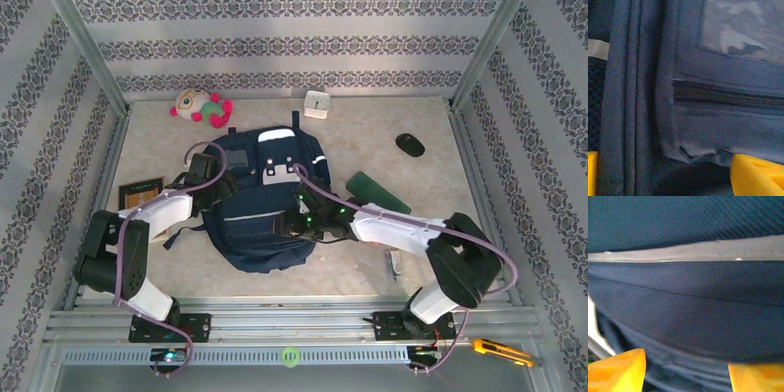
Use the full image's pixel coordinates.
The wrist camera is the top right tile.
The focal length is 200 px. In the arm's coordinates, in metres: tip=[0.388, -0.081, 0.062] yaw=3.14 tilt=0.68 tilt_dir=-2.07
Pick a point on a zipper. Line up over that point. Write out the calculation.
Zipper: at (743, 99)
Where the gripper would land: (664, 162)
Error right in the image ~ 0.043 m
Error up in the image ~ 0.032 m
Image right, in the arm's axes = (cos(yaw), sin(yaw)) = (cos(3.14), sin(3.14)) = (-1.000, 0.002)
Image up, in the arm's axes = (-sin(yaw), cos(yaw)) = (-0.002, -1.000)
Move = error right * image right + error up * image up = 0.043 * (-1.000, 0.002) + 0.032 * (-0.002, -1.000) = (-0.043, -0.032) m
Goal = tip + move = (0.388, -0.081) + (-0.043, -0.032) = (0.345, -0.113) m
Length of the move = sqrt((-0.043)**2 + (-0.032)**2) = 0.054 m
Lined up before moving (within 0.02 m)? 0.054 >= 0.02, so no
